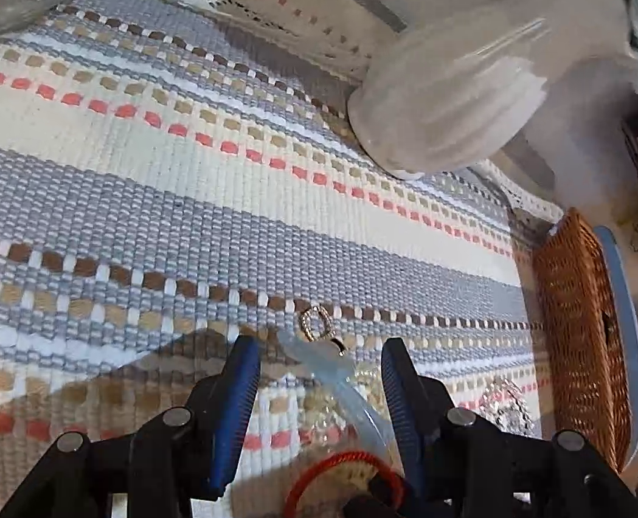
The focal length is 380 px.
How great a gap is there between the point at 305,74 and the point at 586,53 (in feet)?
0.550

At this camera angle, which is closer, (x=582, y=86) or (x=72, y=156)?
(x=72, y=156)

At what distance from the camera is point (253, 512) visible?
115 millimetres

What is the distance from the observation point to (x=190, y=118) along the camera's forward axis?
0.504 ft

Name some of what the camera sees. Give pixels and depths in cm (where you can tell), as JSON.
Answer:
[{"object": "wicker basket", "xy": [580, 332], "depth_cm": 28.5}, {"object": "small gold ring", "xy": [317, 321]}, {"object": "pale blue hair clip", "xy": [337, 381], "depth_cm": 15.0}, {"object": "red cord bracelet", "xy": [328, 503]}]

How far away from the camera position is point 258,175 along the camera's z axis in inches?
6.61

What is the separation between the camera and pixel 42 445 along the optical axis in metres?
0.081

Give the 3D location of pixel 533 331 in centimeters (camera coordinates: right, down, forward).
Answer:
(20.2, 7.0, 30.9)

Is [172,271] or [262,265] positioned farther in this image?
[262,265]

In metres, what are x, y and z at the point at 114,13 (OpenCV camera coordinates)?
(-0.106, -0.126, 0.140)

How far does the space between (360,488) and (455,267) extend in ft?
0.531

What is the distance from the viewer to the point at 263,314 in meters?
0.148

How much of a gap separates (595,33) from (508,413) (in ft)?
0.844

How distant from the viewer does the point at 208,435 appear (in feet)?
0.246

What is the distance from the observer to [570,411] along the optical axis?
283mm

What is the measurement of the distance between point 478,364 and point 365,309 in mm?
109

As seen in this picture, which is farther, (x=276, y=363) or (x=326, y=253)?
(x=326, y=253)

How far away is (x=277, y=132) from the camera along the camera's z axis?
0.607 ft
